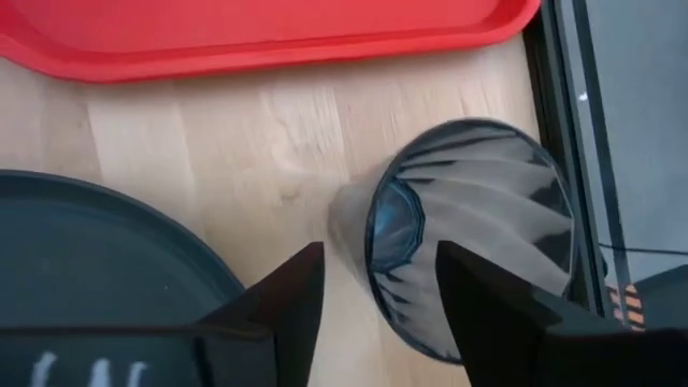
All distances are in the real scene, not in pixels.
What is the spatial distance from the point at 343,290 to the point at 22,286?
16.3 centimetres

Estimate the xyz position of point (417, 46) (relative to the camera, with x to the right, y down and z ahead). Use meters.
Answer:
(0.042, -0.085, 0.200)

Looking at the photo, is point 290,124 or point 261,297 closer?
point 261,297

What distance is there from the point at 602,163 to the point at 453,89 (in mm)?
123

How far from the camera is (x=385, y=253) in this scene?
0.209 metres

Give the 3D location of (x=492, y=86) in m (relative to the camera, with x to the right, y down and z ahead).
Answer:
(0.103, -0.075, 0.241)

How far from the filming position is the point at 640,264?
25.5 cm

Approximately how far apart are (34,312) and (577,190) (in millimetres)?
329

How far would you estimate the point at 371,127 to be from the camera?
219 mm

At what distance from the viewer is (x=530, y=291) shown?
70mm

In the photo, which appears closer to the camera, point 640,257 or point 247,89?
point 247,89

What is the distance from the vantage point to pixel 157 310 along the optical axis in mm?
180

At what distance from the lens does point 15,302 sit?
166mm

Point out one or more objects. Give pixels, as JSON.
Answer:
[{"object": "cup", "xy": [473, 231]}]

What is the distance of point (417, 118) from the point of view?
0.744ft

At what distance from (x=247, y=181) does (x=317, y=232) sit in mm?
51

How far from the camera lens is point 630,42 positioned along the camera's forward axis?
257 mm

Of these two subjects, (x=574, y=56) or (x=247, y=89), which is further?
(x=574, y=56)
